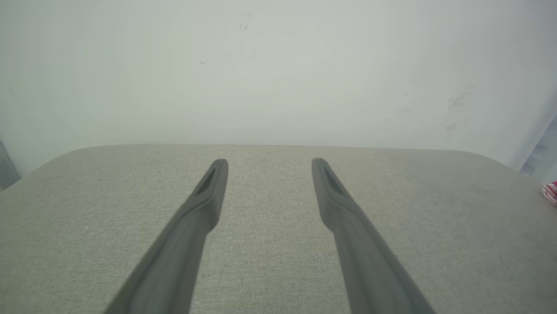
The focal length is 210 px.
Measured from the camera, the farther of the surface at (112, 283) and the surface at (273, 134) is the surface at (273, 134).
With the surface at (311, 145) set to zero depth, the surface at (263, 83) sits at -11cm.
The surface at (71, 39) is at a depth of 50cm.
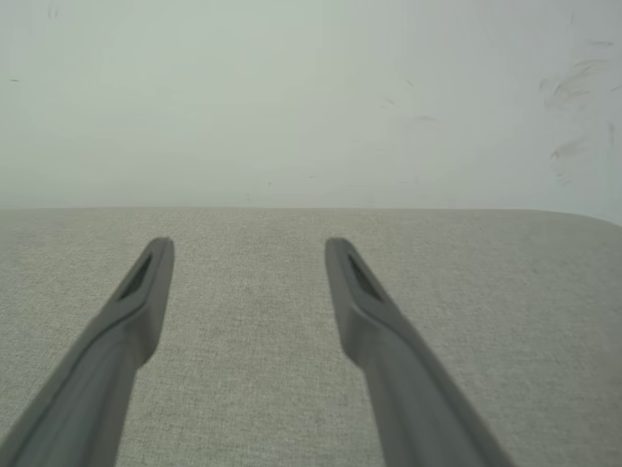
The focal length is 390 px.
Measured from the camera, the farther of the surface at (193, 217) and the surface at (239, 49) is the surface at (239, 49).
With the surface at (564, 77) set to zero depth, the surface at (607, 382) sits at -30cm.
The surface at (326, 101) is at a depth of 58cm.
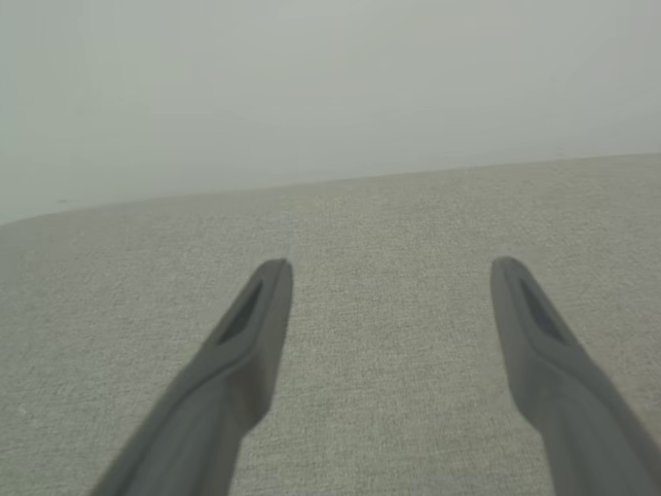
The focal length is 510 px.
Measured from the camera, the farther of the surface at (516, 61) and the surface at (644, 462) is the surface at (516, 61).
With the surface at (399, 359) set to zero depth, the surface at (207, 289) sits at 8cm.
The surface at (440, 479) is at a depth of 21cm.
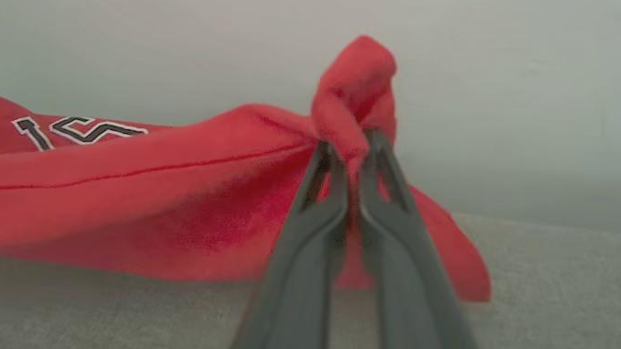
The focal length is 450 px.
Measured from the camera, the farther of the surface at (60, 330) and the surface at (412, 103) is the surface at (412, 103).
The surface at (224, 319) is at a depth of 20cm.
